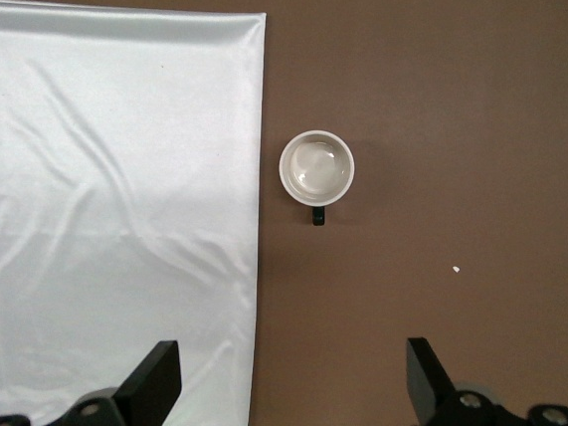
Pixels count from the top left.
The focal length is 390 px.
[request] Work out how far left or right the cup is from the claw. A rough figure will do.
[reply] right 9 mm
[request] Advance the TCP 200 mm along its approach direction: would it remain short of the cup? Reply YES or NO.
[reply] YES
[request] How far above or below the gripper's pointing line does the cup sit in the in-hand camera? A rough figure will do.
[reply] up 77 mm
